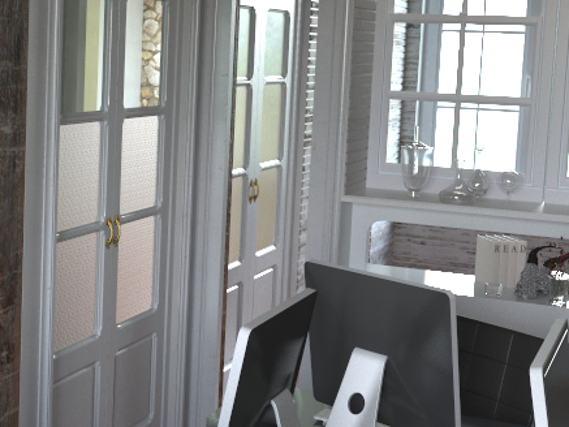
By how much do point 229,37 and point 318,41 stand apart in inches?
15.2

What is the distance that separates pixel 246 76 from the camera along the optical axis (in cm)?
558

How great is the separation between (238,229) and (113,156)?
1.49 metres

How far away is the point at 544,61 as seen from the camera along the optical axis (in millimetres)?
4777

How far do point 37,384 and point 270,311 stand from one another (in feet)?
4.92

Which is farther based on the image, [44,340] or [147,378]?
[147,378]

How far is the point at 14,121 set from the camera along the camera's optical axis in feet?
11.5

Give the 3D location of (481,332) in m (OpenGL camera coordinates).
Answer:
(0.64, -0.39, -3.94)

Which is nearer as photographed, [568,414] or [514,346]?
[568,414]

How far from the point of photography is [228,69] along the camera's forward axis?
485 centimetres

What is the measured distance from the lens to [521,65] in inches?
190

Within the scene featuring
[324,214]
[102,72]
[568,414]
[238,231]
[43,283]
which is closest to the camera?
[568,414]

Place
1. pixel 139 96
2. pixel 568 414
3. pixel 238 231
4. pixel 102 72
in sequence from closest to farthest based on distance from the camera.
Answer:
pixel 568 414 → pixel 102 72 → pixel 139 96 → pixel 238 231

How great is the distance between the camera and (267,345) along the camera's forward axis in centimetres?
252

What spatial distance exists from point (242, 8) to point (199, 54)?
680mm

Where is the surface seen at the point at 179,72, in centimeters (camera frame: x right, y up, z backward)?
(-44, 59, -475)

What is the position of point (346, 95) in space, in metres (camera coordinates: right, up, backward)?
(0.25, 0.48, -4.71)

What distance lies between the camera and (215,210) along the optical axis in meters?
4.95

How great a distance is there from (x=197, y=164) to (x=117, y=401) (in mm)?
1071

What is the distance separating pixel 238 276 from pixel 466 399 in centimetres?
196

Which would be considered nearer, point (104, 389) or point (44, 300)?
point (44, 300)

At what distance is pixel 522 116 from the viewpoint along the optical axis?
191 inches

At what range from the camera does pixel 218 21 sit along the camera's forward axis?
4.84m
